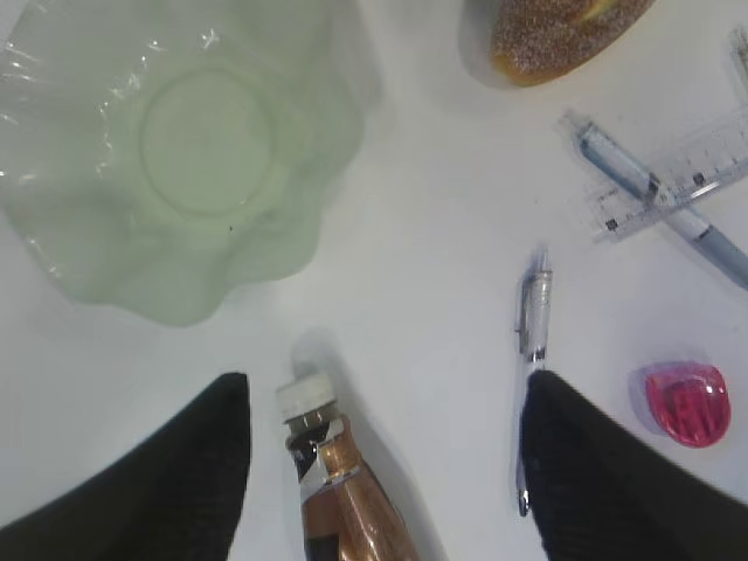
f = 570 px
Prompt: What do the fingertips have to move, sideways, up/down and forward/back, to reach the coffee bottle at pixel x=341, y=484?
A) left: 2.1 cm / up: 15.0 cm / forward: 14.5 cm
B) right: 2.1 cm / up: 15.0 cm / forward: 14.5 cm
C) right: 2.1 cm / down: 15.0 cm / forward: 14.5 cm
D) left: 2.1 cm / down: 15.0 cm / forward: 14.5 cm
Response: D

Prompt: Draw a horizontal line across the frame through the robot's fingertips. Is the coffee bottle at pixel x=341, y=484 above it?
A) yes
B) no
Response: B

